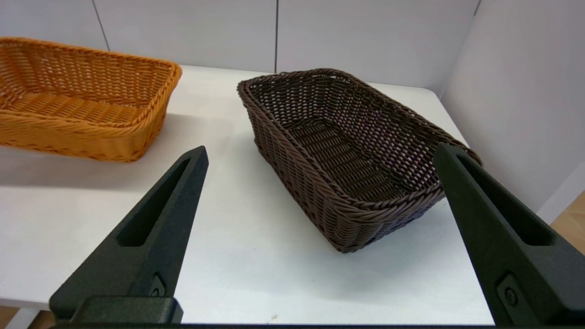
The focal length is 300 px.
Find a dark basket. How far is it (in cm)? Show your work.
Position in the image: (347, 151)
Edges: (284, 186), (392, 99)
Apparent size = √((392 - 284)² + (186 - 99)²) = 139 px
Physical size ≈ 19.4 cm
Distance from the camera = focal length × physical size / apparent size = 300 × 19.4 / 139 = 41.9 cm
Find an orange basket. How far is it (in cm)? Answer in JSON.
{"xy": [78, 105], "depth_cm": 48.7}
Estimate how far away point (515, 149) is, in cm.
43.4
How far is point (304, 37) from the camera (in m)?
0.622
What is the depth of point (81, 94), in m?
0.493
